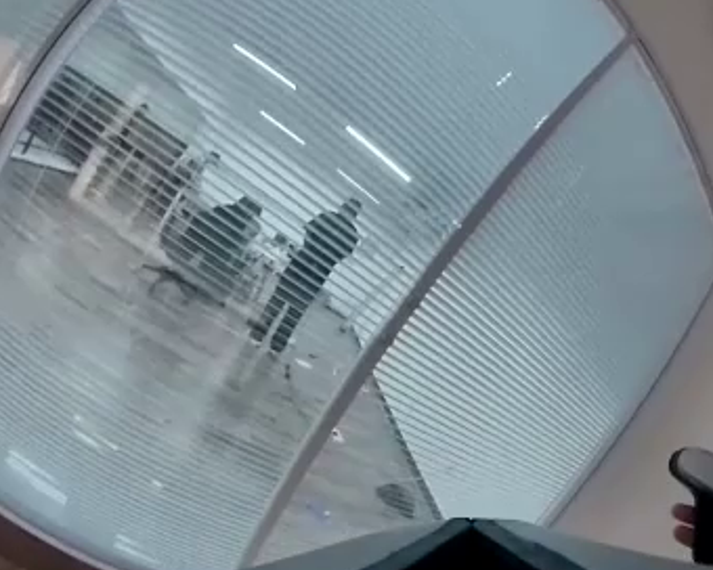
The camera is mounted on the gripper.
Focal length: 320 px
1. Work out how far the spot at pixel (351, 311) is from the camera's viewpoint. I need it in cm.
About 74.8 centimeters.
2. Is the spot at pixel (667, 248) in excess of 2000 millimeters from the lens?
No.
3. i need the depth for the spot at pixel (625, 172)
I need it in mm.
About 782 millimeters.
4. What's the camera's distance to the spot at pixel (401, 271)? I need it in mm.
About 752 millimeters.
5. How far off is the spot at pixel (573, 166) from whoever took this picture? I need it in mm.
About 763 millimeters.
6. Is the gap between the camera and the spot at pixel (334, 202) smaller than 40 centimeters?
No.
